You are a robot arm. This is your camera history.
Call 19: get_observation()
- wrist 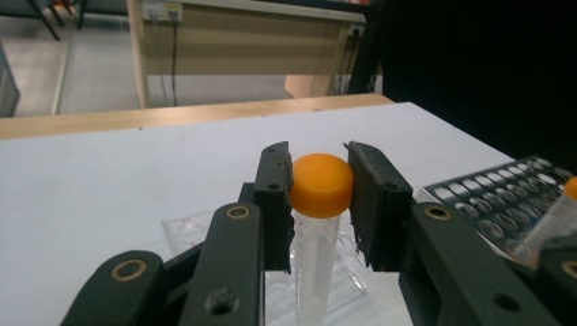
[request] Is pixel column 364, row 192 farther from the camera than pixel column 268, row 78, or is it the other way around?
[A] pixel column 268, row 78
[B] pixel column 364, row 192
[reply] [A] pixel column 268, row 78
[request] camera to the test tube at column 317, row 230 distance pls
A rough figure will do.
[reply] 0.1 m.
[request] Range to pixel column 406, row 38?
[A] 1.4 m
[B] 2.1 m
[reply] [A] 1.4 m
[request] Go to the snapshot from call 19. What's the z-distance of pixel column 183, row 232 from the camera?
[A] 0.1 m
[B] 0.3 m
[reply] [B] 0.3 m
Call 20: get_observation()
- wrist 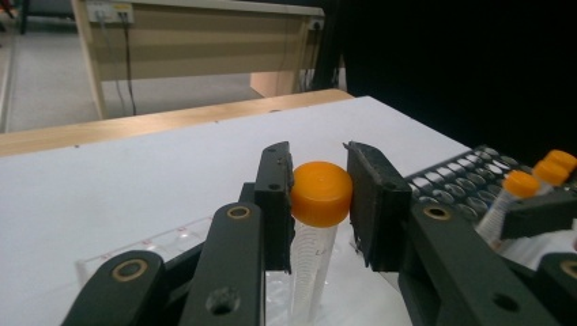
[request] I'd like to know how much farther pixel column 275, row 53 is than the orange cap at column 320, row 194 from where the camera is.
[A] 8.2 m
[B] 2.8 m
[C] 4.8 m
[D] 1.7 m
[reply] [D] 1.7 m
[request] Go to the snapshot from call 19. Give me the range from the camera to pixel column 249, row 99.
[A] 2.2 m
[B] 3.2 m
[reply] [A] 2.2 m
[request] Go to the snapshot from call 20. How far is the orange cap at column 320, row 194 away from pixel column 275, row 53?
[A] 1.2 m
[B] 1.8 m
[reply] [B] 1.8 m
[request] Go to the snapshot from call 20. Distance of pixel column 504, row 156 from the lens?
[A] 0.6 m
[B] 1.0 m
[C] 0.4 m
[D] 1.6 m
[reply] [C] 0.4 m
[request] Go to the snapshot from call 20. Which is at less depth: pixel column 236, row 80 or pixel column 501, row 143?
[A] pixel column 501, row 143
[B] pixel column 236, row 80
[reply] [A] pixel column 501, row 143
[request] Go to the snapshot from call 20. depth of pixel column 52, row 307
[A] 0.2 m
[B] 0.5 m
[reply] [A] 0.2 m
